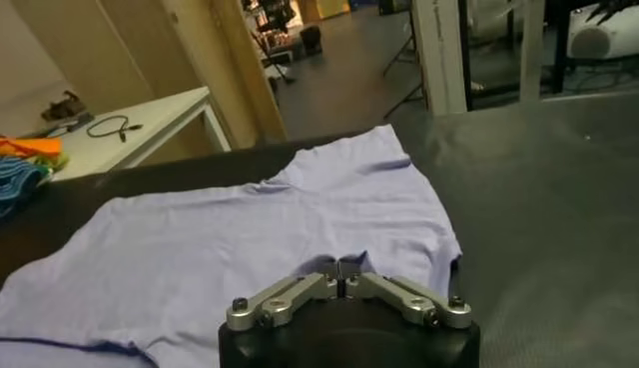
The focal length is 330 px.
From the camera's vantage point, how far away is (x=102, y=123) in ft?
4.07

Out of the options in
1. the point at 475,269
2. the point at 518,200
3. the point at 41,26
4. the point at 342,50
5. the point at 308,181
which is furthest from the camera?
the point at 342,50

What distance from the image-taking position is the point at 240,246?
0.37m

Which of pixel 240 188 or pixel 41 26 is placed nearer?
pixel 240 188

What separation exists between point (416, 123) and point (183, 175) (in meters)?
0.41

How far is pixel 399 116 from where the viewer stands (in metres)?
2.39

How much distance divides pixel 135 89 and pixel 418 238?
8.001 ft

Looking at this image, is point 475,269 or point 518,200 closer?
point 475,269

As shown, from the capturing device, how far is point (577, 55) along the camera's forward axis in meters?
2.13

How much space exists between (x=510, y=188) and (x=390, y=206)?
0.386 ft

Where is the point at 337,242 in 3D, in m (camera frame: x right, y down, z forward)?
(0.016, 0.053, 0.330)

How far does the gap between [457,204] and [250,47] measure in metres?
2.10

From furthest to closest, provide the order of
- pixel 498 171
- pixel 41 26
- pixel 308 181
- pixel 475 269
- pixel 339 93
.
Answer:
pixel 339 93 → pixel 41 26 → pixel 308 181 → pixel 498 171 → pixel 475 269

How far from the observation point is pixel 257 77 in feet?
7.43

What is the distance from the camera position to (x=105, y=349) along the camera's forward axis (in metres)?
0.31

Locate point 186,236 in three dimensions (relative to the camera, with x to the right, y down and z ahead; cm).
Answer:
(-17.5, 6.1, 42.3)

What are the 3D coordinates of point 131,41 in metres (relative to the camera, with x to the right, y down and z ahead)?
(-1.177, -0.912, 2.009)

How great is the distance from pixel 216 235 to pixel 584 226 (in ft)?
1.22

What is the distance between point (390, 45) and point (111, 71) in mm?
3172

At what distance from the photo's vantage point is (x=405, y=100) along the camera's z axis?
8.177ft

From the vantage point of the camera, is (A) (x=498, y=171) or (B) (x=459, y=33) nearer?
(A) (x=498, y=171)

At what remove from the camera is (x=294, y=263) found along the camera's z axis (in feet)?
1.07

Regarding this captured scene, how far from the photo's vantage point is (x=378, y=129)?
0.50 meters
